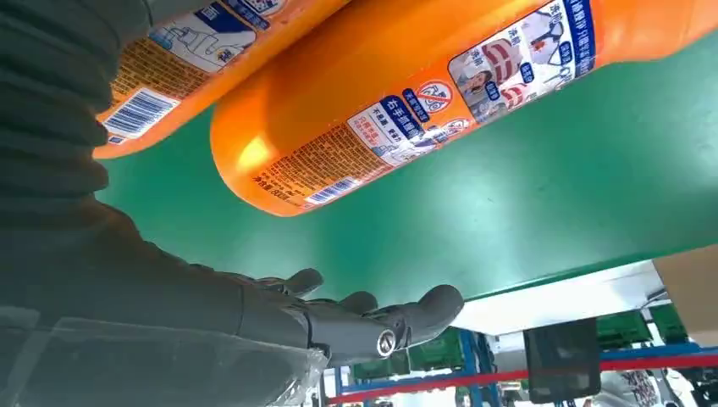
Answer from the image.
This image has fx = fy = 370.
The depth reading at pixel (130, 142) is 160 millimeters.
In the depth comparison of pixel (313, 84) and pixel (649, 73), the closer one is pixel (313, 84).
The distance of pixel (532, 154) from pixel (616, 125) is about 55 millimeters.
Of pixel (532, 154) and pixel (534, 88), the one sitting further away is pixel (532, 154).
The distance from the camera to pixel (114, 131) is 148 millimeters.
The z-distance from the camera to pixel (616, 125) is 249 millimeters.
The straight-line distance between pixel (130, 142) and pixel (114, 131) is 12 millimeters.
